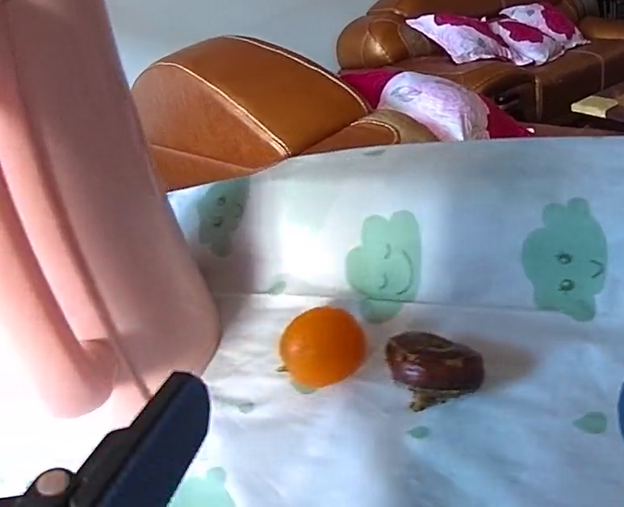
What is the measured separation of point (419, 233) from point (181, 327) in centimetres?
13.5

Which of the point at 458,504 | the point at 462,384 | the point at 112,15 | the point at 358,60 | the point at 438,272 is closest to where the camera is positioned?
the point at 458,504

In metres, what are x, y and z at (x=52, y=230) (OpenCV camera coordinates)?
(-0.108, -0.008, 0.184)

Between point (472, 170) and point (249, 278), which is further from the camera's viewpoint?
point (249, 278)

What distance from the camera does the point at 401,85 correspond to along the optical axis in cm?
127.0

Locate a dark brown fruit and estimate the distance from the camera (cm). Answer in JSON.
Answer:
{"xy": [436, 361], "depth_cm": 18.7}

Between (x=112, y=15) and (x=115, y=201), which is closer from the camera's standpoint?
(x=115, y=201)

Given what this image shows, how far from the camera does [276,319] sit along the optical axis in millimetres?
279

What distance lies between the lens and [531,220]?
0.23m

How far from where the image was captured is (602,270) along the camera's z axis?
0.22 metres

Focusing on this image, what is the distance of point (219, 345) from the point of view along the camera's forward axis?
273 millimetres

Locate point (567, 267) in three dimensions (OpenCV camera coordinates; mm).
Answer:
(130, 8, 229)

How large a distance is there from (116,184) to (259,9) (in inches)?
91.57

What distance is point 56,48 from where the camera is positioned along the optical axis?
6.79 inches

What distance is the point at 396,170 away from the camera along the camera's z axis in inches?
10.91

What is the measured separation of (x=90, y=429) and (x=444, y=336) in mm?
185

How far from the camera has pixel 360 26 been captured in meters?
2.39

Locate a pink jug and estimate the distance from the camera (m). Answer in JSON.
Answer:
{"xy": [39, 182], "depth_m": 0.176}

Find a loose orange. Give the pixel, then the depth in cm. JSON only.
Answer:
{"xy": [324, 345], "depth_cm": 21.7}

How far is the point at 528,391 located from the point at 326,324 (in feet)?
0.31

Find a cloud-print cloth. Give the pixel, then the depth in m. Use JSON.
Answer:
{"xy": [508, 490], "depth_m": 0.156}
